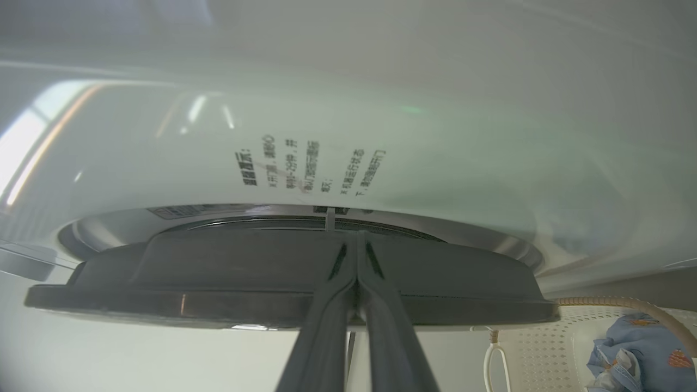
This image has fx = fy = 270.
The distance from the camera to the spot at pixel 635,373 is 33.3cm.
